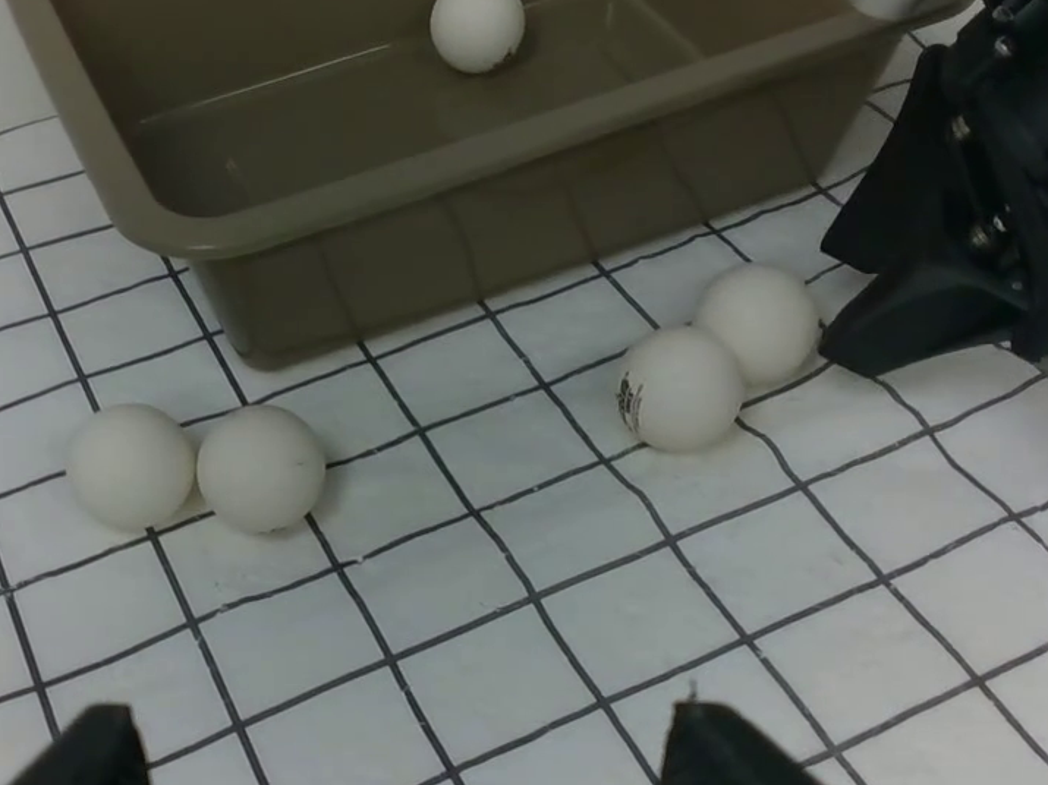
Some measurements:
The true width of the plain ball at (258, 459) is 4 centimetres.
